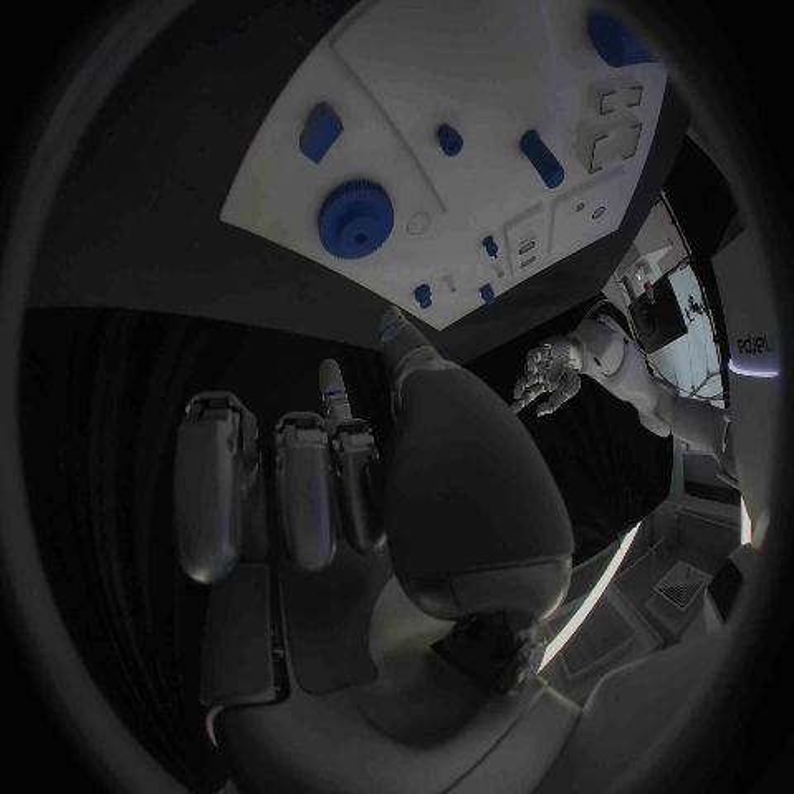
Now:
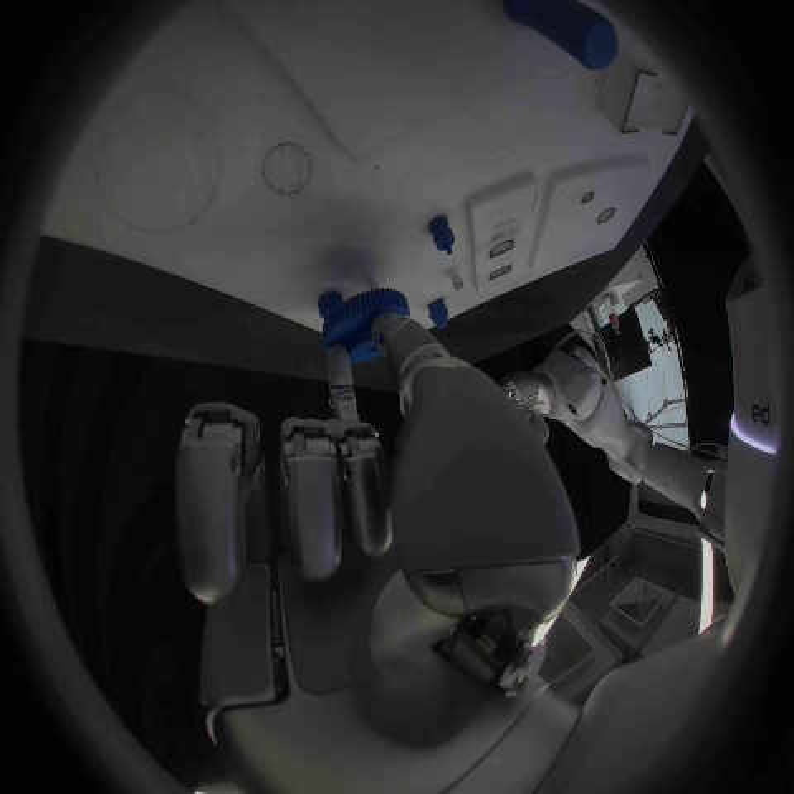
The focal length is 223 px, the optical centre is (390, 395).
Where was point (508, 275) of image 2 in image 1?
[534, 263]
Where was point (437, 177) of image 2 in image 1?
[488, 218]
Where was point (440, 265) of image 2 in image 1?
[489, 263]
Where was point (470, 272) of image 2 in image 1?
[508, 265]
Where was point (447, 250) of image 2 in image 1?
[494, 255]
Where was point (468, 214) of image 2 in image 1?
[505, 233]
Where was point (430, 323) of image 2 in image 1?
[481, 302]
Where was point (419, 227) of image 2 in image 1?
[476, 243]
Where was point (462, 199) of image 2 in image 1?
[501, 225]
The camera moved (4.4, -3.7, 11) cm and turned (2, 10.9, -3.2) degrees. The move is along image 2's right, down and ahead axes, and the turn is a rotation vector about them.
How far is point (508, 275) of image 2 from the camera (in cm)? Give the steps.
In image 1: (534, 263)
Lens distortion: too large to triangulate
Depth by eye ≈ 20.7 cm
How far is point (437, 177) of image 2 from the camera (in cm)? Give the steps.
In image 1: (488, 218)
Lens distortion: too large to triangulate
Depth by eye ≈ 10.2 cm
